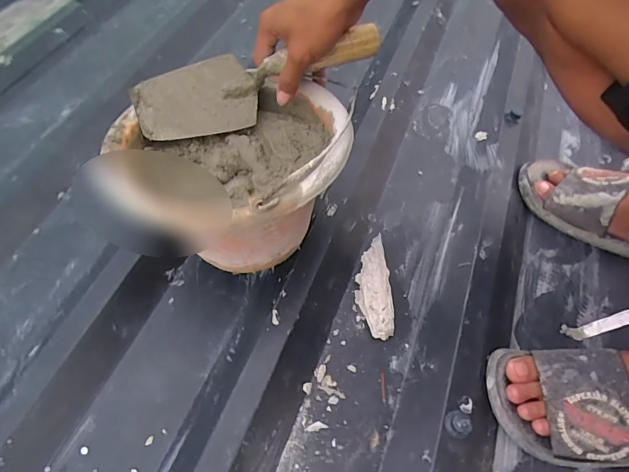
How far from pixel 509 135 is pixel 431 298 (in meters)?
0.324

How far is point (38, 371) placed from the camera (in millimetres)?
423

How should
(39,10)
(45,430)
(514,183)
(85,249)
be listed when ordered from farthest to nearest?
1. (39,10)
2. (514,183)
3. (85,249)
4. (45,430)

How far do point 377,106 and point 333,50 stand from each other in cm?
24.7

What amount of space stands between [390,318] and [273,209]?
213 millimetres

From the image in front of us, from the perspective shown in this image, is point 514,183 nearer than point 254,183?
No

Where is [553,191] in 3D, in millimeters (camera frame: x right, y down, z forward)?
(349, -65, 573)

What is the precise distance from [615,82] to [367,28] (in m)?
0.247

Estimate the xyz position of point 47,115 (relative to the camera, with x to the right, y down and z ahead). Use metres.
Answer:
(-0.456, -0.206, 0.670)

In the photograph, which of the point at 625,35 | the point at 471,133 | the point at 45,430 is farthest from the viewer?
the point at 471,133

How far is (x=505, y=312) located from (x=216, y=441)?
379 mm

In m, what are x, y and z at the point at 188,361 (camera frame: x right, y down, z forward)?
(-0.150, 0.149, 0.467)

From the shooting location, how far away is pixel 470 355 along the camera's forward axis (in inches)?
17.79

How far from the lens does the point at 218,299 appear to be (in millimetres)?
505

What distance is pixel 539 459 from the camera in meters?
0.425

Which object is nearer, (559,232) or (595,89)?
(595,89)

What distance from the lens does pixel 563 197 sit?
0.565 m

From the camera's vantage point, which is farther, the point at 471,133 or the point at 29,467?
the point at 471,133

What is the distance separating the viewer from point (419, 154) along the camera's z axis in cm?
64.5

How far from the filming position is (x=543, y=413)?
42.5cm

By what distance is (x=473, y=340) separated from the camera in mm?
460

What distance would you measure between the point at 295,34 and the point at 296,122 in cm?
9.9

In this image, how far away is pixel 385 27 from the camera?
838mm
